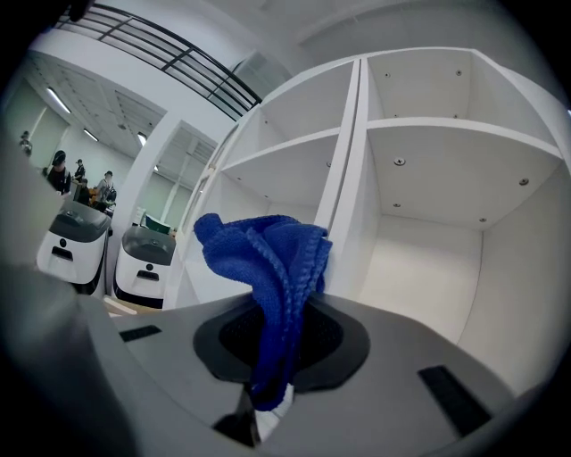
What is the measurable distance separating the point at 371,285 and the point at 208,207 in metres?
0.49

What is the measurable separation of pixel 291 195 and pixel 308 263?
13.63 inches

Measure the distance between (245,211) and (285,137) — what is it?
384 mm

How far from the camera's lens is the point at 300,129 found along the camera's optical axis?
0.49 m

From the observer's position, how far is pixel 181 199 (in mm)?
4734

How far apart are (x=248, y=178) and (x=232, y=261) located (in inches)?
13.71

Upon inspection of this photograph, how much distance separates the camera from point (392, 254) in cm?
25.2

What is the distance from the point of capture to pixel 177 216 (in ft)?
15.50

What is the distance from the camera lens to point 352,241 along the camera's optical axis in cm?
12.0

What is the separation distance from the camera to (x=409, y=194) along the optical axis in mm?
177

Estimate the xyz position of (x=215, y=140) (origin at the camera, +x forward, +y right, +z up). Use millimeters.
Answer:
(1479, -922, 1098)

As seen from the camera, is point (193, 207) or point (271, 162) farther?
point (193, 207)

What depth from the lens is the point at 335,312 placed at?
0.06m

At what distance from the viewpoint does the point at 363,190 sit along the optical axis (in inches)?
4.89

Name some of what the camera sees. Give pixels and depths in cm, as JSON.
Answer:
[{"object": "cloth", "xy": [267, 260], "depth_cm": 7.4}]

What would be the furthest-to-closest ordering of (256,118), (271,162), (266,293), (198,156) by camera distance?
(198,156), (256,118), (271,162), (266,293)

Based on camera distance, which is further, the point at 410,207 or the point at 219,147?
the point at 219,147

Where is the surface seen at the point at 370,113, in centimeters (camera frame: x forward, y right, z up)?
(13.1, 11.2, 14.7)
